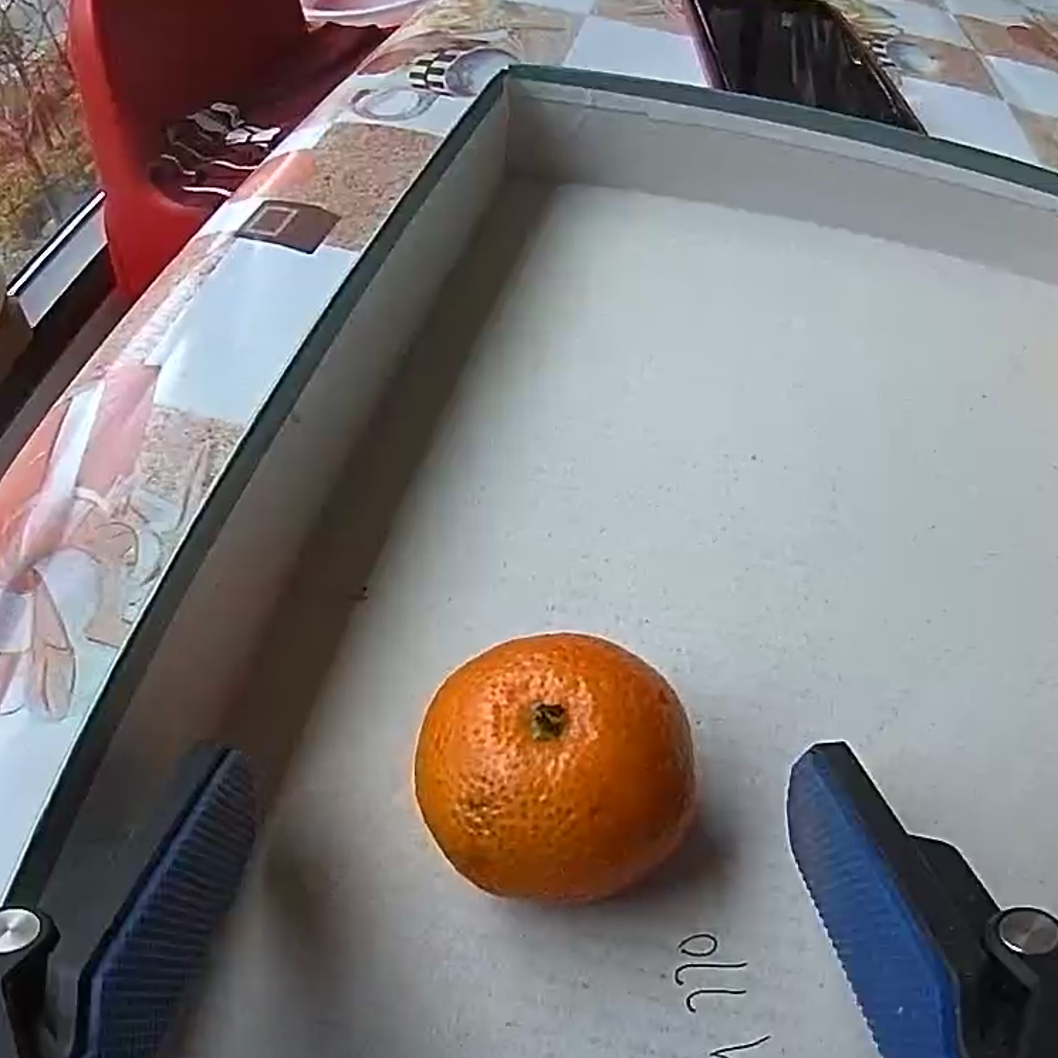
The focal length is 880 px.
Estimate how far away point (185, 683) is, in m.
0.122
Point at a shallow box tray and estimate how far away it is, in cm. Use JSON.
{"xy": [811, 125], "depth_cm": 21.7}
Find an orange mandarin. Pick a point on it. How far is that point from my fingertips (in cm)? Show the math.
Where the fingertips would meet: pixel (520, 750), depth ~ 13.1 cm
Orange mandarin: pixel (553, 764), depth ~ 10.2 cm
Ahead = object depth - fingertip depth = 10.2 - 13.1 = -2.9 cm
Right of the fingertips ~ 0.4 cm
Down from the fingertips ~ -0.6 cm
Straight-line distance = sqrt(ahead**2 + right**2 + down**2) = sqrt((-2.9)**2 + 0.4**2 + (-0.6)**2) = 3.0 cm
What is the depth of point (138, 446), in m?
0.179
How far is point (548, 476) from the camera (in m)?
0.174
